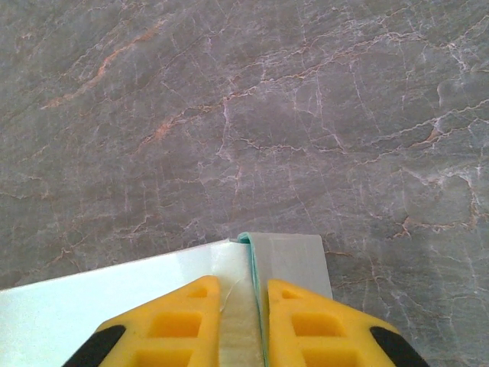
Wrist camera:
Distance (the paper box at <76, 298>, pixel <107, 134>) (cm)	19.5
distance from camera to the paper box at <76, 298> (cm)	11.9
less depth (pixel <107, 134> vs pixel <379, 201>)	pixel <379, 201>
